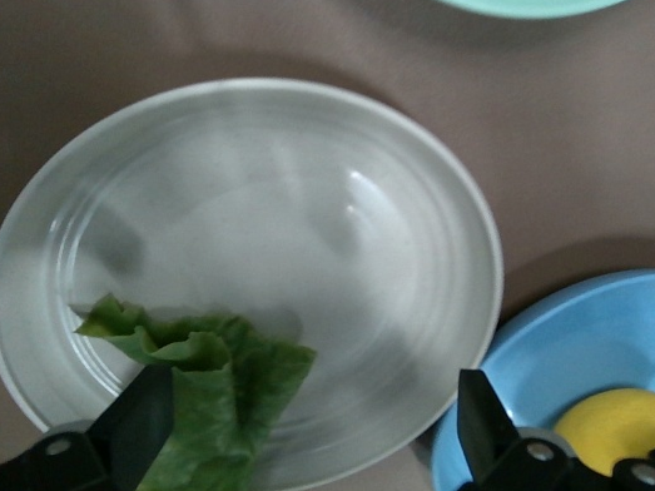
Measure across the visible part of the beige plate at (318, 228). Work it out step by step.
True size ~ 19.2 cm
Opposite edges: (14, 201), (482, 354)
Apparent size = sqrt((482 - 14)**2 + (354 - 201)**2) = 492 px
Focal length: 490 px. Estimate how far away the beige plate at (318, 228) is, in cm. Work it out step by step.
Depth = focal length * true size / apparent size = 490 * 19.2 / 492 = 19.1 cm
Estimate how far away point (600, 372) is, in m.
0.277
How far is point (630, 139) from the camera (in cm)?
21.9
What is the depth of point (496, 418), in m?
0.119
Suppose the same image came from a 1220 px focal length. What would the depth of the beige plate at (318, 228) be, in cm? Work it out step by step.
Depth = focal length * true size / apparent size = 1220 * 19.2 / 492 = 47.6 cm
